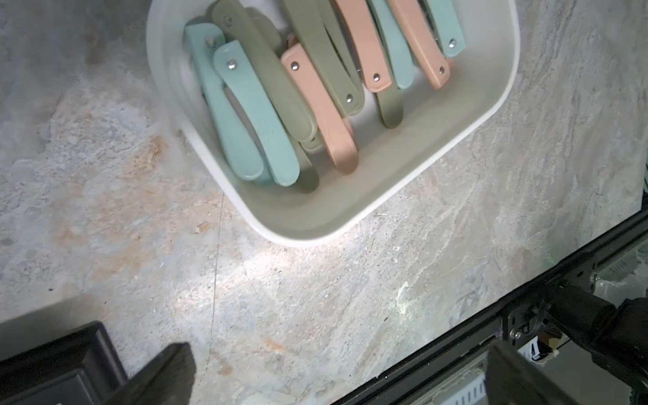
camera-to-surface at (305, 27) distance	206 millimeters
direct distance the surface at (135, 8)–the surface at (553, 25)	408 millimeters
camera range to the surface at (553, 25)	321 millimeters
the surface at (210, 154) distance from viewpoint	163 millimeters
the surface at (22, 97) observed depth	176 millimeters
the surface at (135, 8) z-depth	185 millimeters
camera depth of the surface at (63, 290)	208 millimeters
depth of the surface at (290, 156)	221 millimeters
